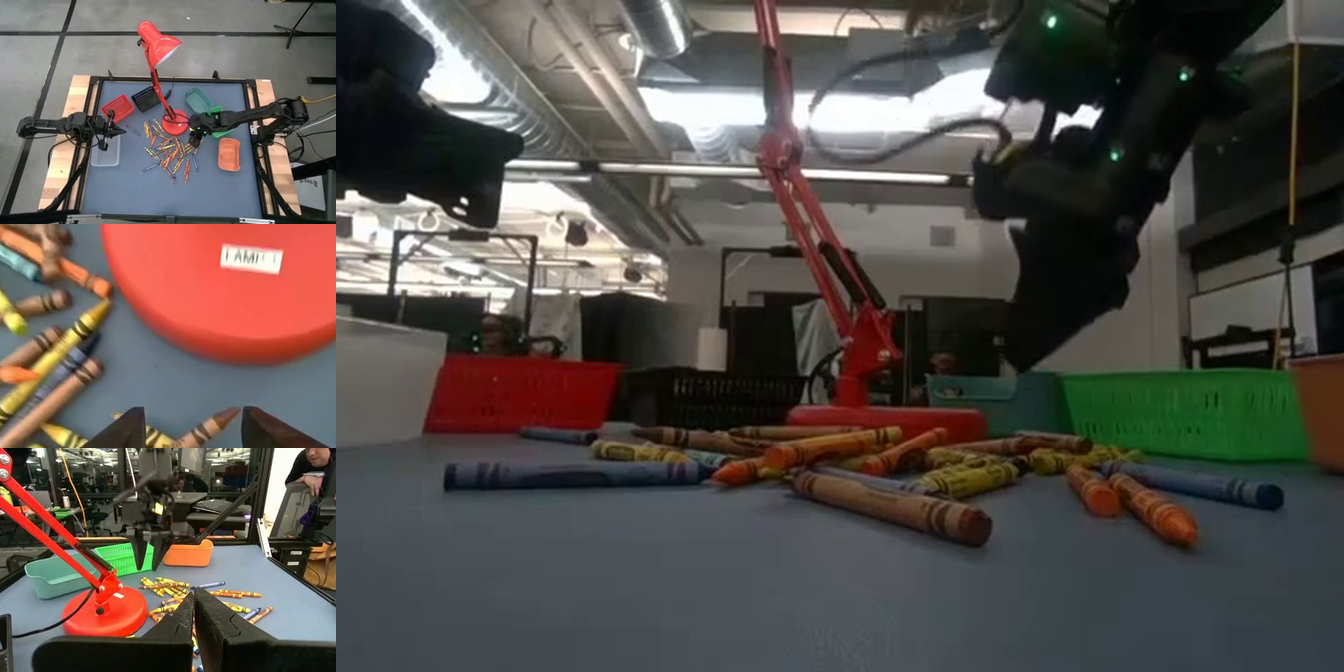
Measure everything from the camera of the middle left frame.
What's the range from the camera to the brown crayon at pixel (190, 442)?
15.4 cm
The brown crayon at pixel (190, 442): does the gripper go up or down in its camera picture to point straight at it?
down
